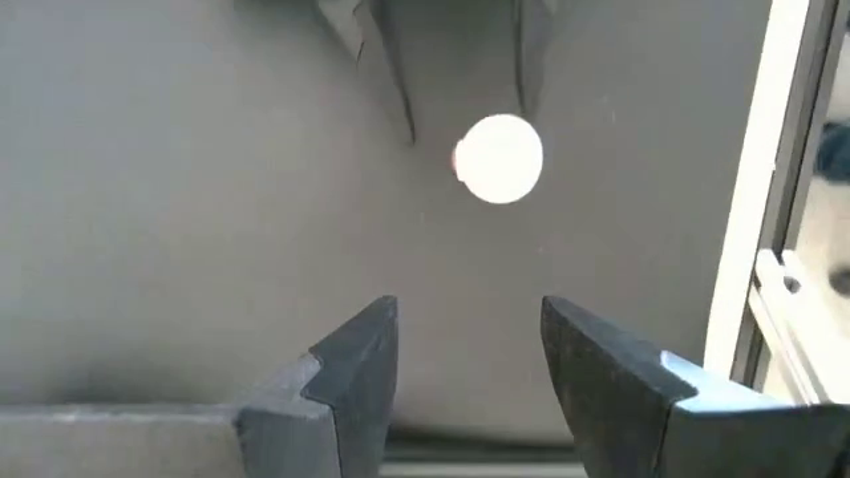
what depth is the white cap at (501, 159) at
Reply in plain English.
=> Relative to the camera, the white cap at (501, 159) sits at a depth of 14.0 cm.
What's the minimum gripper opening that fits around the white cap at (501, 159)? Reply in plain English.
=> The width of the white cap at (501, 159) is 2.9 cm.
